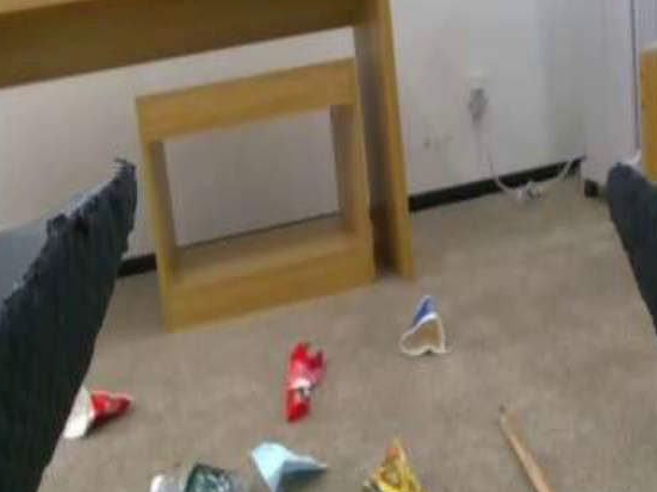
Estimate the real-world distance between the point at (165, 316) and the point at (650, 365).
A. 1.15 m
B. 2.95 m
C. 0.72 m
D. 1.84 m

A

please estimate depth for the point at (530, 24)
A. 4.90 m
B. 2.25 m

B

What's the distance from my viewpoint to the point at (568, 199)?
A. 1.17 m
B. 2.08 m
C. 0.66 m

B

distance camera the point at (165, 316)
A. 1.56 m
B. 0.78 m
C. 0.39 m
D. 0.20 m

A

From this vantage point, how far off is the point at (171, 379)?
A. 2.00 m
B. 0.86 m
C. 1.31 m
D. 3.05 m

C

How much distance lies between the point at (530, 24) and the point at (299, 204), point to point?
A. 1.08 m
B. 1.52 m

A

